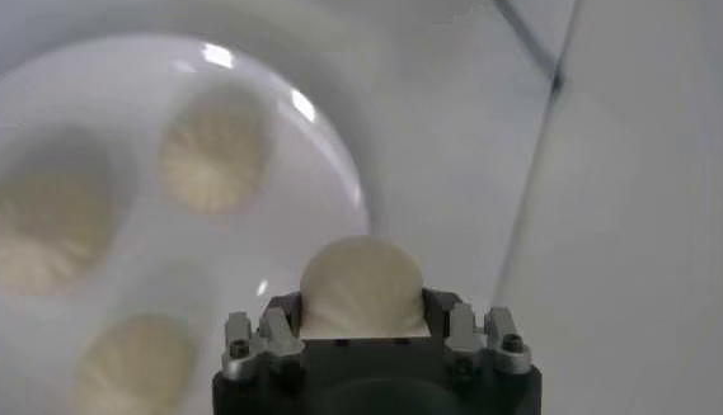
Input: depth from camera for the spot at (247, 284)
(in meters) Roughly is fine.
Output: The spot at (247, 284) has a depth from the camera of 0.36 m.
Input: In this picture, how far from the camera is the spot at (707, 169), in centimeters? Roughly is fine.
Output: From where the picture was taken, the spot at (707, 169) is about 61 cm away.
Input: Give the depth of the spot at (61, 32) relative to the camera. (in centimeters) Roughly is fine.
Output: The spot at (61, 32) is at a depth of 30 cm.
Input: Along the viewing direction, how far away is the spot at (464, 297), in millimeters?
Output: In camera coordinates, the spot at (464, 297) has a depth of 455 mm.
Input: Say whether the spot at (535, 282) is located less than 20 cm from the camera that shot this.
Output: No.
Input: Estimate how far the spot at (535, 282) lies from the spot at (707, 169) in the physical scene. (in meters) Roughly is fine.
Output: The Euclidean distance from the spot at (707, 169) to the spot at (535, 282) measures 0.35 m.
